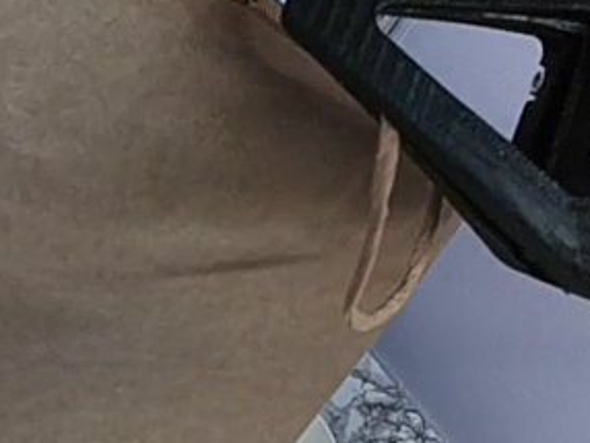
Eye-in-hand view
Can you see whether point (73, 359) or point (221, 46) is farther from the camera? Point (73, 359).
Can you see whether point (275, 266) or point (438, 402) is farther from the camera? Point (438, 402).
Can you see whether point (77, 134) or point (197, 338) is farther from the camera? Point (197, 338).
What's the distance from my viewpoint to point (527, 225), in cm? ~11.8 cm.
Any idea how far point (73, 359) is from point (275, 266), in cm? ~6.1 cm.
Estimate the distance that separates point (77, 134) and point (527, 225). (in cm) ~9.0 cm.
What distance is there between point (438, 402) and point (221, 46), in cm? ~72.2 cm.
